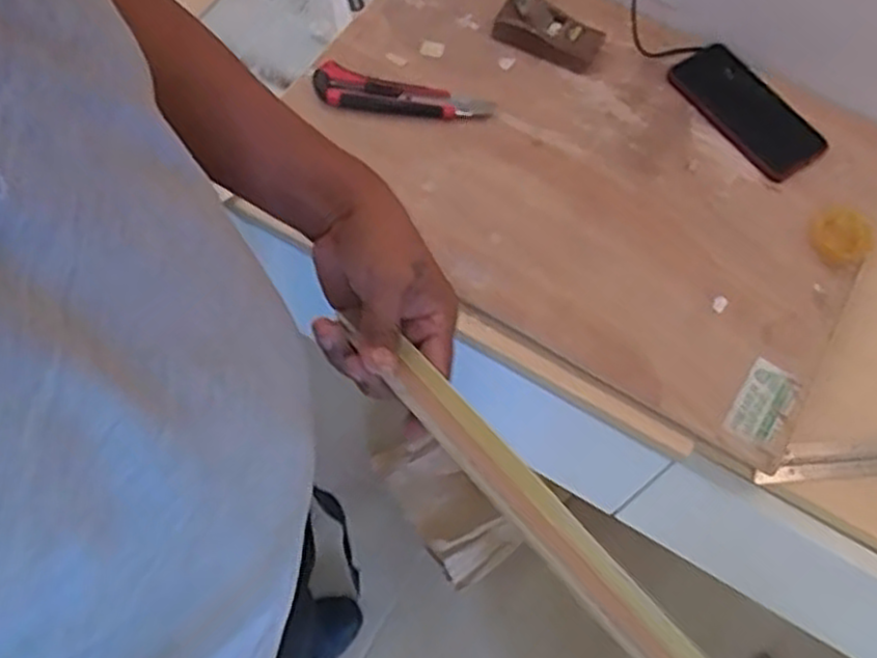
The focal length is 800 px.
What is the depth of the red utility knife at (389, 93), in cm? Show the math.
Edges: (313, 72), (488, 117)
Real size across the view ≈ 17.3 cm
Apparent size = √((488 - 313)² + (117 - 72)²) = 181 px
Distance = focal length × real size / apparent size = 800 × 17.3 / 181 = 76.5 cm
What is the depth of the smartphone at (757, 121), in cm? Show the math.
Edges: (687, 57), (806, 167)
Real size across the view ≈ 15.8 cm
Apparent size = √((806 - 687)² + (167 - 57)²) = 162 px
Distance = focal length × real size / apparent size = 800 × 15.8 / 162 = 78.0 cm
